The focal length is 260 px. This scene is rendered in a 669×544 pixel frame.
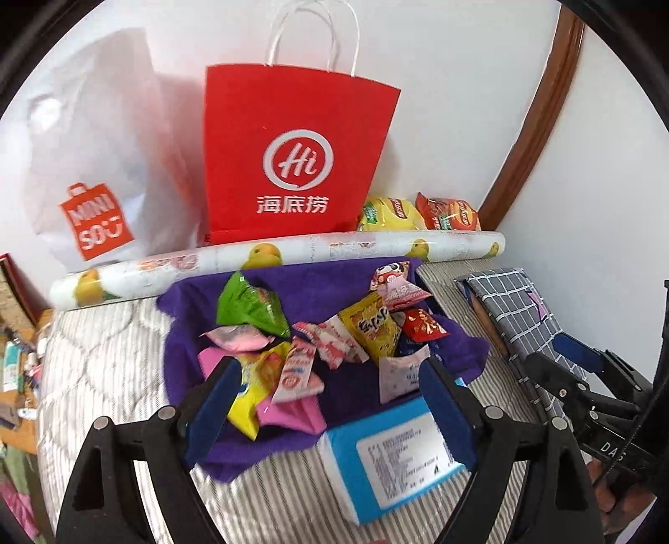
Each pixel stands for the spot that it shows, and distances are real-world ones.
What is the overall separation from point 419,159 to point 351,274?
30.7 centimetres

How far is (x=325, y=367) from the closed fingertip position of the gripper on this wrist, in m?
0.154

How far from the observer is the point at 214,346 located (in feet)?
0.814

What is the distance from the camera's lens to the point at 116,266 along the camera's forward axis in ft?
0.779

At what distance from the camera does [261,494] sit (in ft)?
0.576

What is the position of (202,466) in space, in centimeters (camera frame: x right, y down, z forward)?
(-10.8, 14.8, 15.9)

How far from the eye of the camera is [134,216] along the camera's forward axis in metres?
0.221

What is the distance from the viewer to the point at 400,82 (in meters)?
0.310

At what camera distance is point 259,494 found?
0.175 meters

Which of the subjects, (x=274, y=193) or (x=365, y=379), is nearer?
(x=365, y=379)

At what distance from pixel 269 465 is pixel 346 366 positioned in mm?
139

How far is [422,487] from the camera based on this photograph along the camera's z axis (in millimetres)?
157

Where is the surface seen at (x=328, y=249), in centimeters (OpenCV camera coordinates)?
(-0.3, -5.5, 33.8)

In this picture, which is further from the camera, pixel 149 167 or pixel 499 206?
pixel 499 206

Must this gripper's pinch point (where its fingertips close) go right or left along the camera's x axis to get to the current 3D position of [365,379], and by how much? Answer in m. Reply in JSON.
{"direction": "right", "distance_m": 0.040}

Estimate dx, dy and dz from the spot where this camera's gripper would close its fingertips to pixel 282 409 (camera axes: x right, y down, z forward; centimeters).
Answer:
(-3.9, 6.2, 6.1)

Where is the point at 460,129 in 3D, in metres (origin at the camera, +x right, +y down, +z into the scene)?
(0.274, -0.339, 0.413)

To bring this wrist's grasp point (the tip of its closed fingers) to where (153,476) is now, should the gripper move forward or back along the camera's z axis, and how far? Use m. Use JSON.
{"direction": "back", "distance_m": 0.090}

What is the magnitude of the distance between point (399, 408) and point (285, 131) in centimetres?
30.5

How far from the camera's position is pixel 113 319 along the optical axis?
0.249 meters

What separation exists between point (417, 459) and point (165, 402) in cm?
25.1

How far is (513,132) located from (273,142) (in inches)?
23.78

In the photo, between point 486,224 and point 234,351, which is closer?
point 234,351

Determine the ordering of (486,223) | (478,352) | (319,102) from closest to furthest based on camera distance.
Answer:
(319,102) < (478,352) < (486,223)

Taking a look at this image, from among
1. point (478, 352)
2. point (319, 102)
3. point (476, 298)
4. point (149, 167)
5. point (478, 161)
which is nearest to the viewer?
point (149, 167)

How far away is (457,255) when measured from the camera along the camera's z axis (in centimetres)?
44.9

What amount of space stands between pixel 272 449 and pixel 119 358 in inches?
8.40
